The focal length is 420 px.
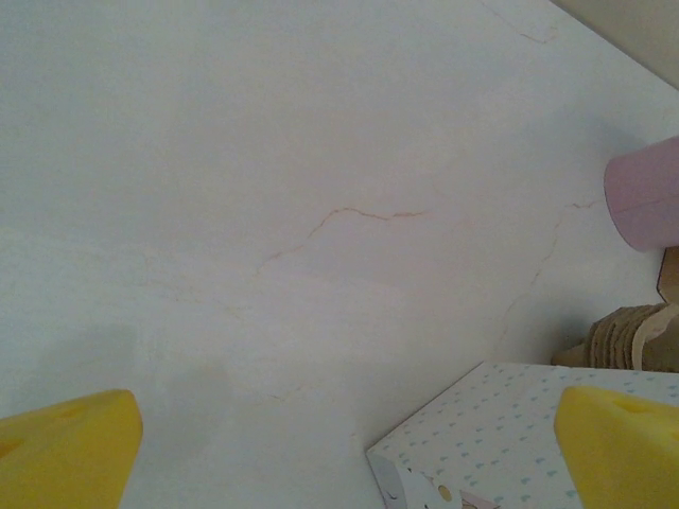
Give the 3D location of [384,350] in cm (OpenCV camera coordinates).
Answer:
(2.7, 5.8, 25.2)

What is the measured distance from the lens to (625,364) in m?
0.257

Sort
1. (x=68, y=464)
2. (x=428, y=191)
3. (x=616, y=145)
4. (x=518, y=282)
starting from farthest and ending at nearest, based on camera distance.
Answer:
(x=616, y=145) → (x=518, y=282) → (x=428, y=191) → (x=68, y=464)

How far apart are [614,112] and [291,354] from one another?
460 mm

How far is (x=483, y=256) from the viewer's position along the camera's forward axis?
0.310 meters

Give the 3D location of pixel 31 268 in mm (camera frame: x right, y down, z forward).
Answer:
(-130, 6, 174)

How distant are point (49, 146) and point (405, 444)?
8.88 inches

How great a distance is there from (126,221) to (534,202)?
1.023 ft

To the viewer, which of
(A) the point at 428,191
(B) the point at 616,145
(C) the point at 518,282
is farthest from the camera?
(B) the point at 616,145

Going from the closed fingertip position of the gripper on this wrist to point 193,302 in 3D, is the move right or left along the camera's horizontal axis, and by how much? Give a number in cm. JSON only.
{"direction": "left", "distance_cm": 7.3}

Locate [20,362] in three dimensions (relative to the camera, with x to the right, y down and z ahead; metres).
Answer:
(-0.129, 0.044, 0.166)

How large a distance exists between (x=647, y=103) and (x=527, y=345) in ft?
1.303

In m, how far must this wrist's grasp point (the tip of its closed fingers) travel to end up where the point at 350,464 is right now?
0.155

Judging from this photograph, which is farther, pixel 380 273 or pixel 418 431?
pixel 380 273

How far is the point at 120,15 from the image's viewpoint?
0.213m

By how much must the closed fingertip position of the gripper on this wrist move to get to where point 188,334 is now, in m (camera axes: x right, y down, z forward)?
(-0.074, 0.004, 0.106)

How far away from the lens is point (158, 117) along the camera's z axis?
213mm

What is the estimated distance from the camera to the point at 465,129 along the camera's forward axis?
329 millimetres

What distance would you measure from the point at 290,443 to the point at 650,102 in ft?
1.920

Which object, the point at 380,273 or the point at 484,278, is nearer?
the point at 380,273

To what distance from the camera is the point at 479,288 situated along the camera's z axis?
0.301 m

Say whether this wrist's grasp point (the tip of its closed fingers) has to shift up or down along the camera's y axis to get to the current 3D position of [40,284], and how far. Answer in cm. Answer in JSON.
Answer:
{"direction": "up", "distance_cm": 2.2}

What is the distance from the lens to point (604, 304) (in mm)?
376

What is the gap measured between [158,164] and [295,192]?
7.4 cm

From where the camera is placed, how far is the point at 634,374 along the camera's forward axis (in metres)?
0.196

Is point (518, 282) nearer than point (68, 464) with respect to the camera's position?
No

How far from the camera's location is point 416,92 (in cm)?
31.0
